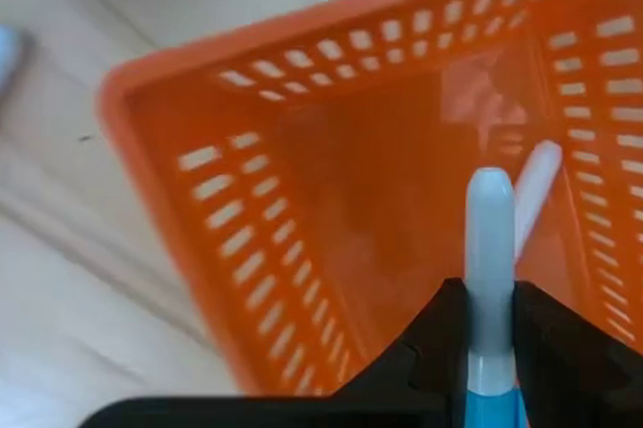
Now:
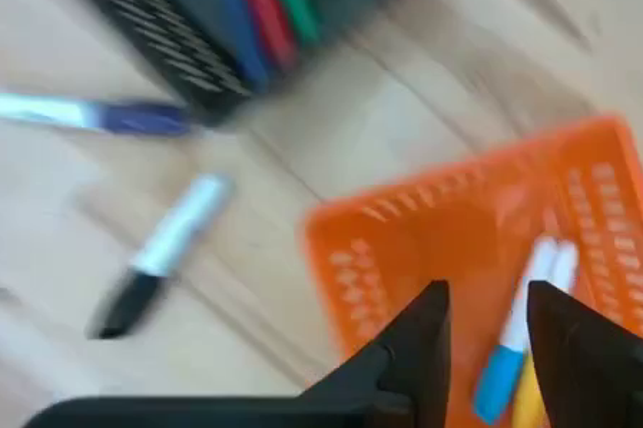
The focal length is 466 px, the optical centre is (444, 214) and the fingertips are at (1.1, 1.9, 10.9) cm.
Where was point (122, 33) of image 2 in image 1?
out of view
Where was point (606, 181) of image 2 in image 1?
[619, 42]
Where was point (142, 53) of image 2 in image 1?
out of view
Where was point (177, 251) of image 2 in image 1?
out of view
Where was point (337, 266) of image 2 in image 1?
[192, 171]
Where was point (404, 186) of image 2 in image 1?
[283, 35]
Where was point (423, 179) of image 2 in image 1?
[314, 22]
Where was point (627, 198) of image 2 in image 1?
out of view
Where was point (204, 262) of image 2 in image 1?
out of view
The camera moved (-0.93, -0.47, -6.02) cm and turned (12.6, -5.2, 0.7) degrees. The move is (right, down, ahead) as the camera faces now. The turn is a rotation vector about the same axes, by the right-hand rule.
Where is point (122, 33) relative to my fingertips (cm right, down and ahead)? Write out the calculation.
In image 1: out of view, so can't triangulate
Estimated depth: about 15.8 cm
Right of the camera: about -11.1 cm
Down from the camera: about -6.2 cm
From the fingertips = (right, down, depth) - fingertips = (-11.1, -6.2, 15.8) - (1.1, 1.9, 10.9) = (-12.2, -8.1, 4.9) cm
Between the fingers? no
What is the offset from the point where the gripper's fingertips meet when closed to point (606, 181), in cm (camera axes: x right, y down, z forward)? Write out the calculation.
In image 1: (619, 42)
Lens distortion: small
Corrected for the turn = (619, 42) rotated by (-12.6, 5.2, -0.7) degrees = (656, 145)
Shift in x = 656 - 606 = 50 px
Pixels from centre = 656 - 444 = 212 px
Depth = (focal length * move right - pixels from centre * move ahead) / shift = (466 * (-0.93) - 212 * (-6.02)) / 50 = (-433.38 - (-1276.24)) / 50 = 842.86 / 50 = 16.9 cm
Right of the camera = (x - centre x) * depth / focal length = (606 - 444) * 16.9 / 466 = 5.9 cm
Down from the camera = (y - centre y) * depth / focal length = (181 - 214) * 16.9 / 466 = -1.2 cm
From the fingertips = (right, down, depth) - fingertips = (5.9, -1.2, 16.9) - (1.1, 1.9, 10.9) = (4.8, -3.1, 6.0) cm
Between the fingers? no
